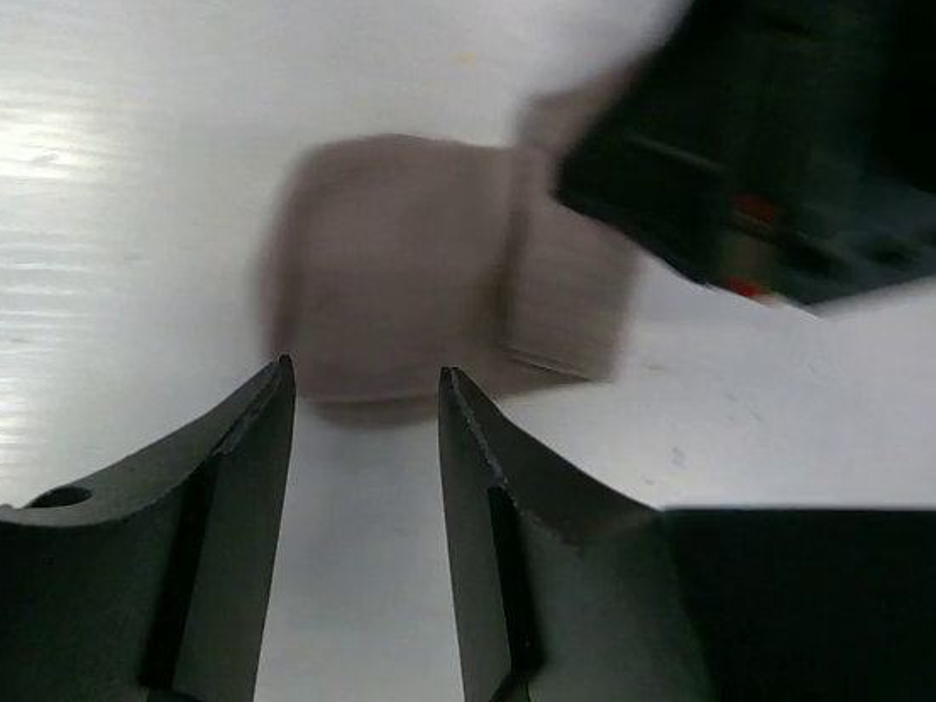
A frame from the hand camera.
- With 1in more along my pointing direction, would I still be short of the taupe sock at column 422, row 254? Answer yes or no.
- yes
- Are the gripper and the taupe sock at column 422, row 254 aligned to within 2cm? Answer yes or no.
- no
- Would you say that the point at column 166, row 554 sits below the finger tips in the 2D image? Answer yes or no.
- yes
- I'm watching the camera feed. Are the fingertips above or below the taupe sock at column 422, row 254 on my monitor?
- below
